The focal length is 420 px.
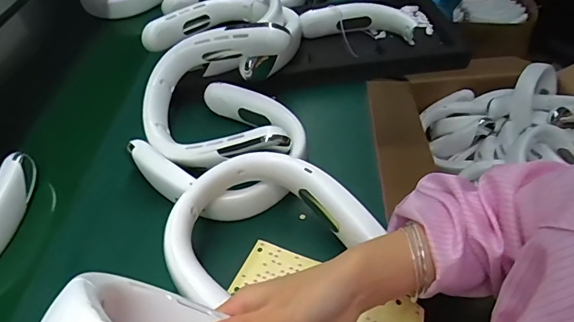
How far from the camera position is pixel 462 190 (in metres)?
0.40

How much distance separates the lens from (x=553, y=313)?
0.24 meters

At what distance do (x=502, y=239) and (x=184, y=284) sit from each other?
10.89 inches

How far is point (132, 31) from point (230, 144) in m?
0.56

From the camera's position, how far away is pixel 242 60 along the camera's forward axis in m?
0.58

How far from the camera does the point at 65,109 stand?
90.5cm

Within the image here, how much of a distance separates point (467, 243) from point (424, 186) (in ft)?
0.25

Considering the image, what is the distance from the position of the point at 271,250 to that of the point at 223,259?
0.07m

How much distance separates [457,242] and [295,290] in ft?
0.51

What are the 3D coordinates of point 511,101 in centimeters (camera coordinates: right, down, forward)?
(61.6, -16.3, 115.6)

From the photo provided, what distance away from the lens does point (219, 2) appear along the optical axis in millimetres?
753

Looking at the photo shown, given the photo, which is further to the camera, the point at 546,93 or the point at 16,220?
the point at 546,93

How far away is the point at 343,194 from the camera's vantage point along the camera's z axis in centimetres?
42.7

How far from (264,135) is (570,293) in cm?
32.5

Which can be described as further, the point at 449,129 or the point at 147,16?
the point at 449,129

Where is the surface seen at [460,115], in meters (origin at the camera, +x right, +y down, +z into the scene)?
(0.481, -0.125, 1.168)

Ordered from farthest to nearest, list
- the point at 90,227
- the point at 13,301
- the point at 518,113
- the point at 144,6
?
1. the point at 518,113
2. the point at 144,6
3. the point at 90,227
4. the point at 13,301

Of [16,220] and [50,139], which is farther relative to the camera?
[50,139]

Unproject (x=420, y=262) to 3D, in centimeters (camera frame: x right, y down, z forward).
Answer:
(10.9, 8.3, 34.5)

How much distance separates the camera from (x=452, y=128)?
117.1cm

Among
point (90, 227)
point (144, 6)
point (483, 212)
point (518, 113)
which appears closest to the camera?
point (483, 212)

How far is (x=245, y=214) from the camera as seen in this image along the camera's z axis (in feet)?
1.61

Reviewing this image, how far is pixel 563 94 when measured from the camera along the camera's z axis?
120.8 centimetres
